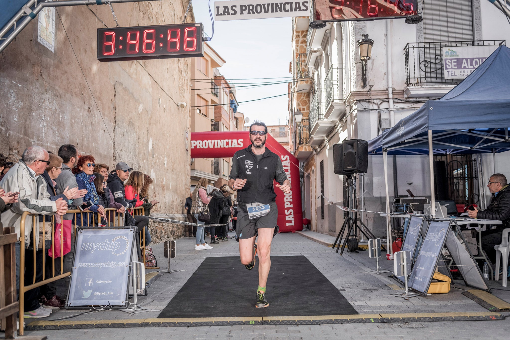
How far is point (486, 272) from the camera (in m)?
5.996
